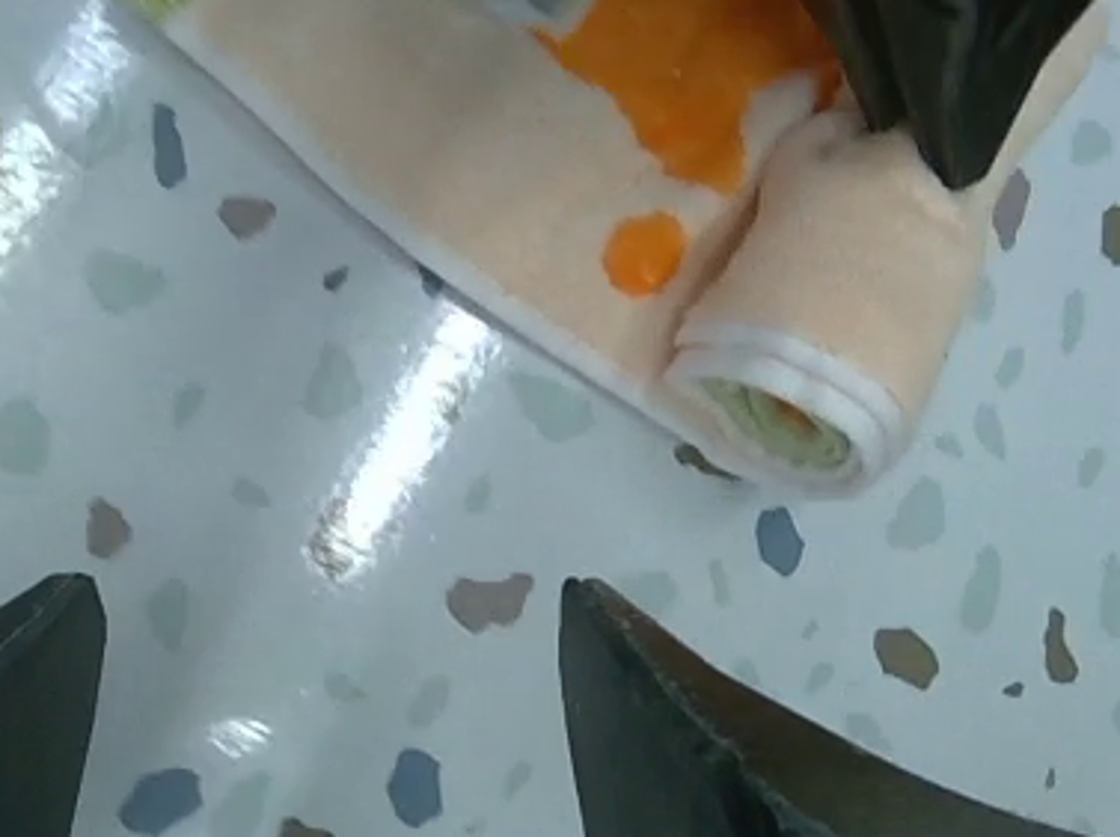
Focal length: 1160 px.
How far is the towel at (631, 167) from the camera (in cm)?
23.7
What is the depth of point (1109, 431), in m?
0.296
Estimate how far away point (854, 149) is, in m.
0.241
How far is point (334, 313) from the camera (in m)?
0.233
